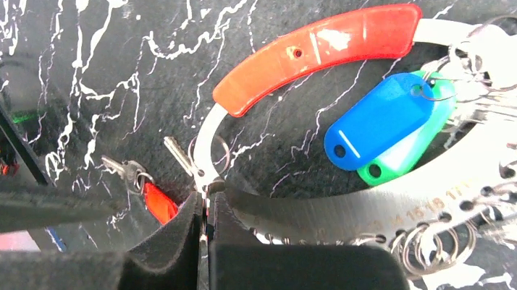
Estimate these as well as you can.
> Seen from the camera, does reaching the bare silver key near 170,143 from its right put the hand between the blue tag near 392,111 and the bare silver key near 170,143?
Yes.
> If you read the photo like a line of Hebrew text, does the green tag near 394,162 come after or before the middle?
Before.
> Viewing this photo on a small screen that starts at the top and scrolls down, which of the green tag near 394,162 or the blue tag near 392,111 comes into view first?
The blue tag.
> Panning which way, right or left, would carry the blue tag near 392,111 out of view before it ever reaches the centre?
Left.
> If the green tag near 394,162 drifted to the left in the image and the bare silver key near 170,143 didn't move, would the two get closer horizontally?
Yes.
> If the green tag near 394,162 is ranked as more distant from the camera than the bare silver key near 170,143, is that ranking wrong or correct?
Wrong.
